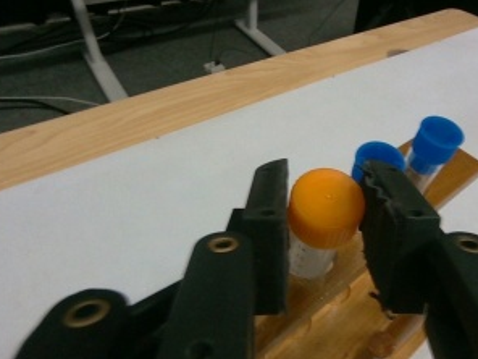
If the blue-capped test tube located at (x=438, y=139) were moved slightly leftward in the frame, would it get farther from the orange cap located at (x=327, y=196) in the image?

no

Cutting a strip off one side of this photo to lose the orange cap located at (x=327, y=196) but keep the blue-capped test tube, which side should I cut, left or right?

left

